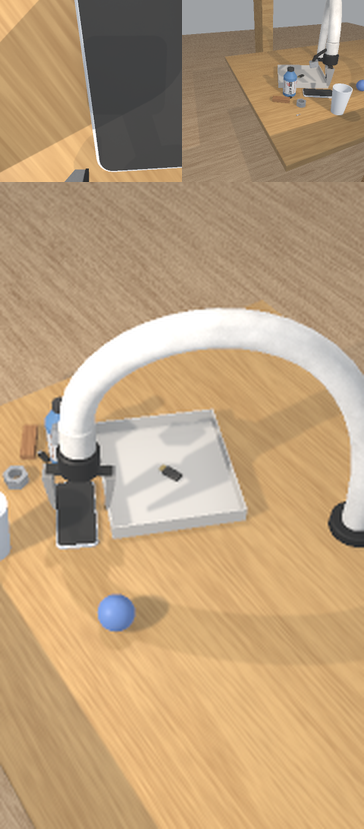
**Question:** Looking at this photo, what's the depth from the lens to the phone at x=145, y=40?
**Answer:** Depth: 131 mm.

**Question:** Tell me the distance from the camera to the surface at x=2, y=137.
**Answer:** Somewhere near 176 mm.

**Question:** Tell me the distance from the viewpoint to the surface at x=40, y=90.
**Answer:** It's about 160 mm away.

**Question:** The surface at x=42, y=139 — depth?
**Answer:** 173 mm, roughly.

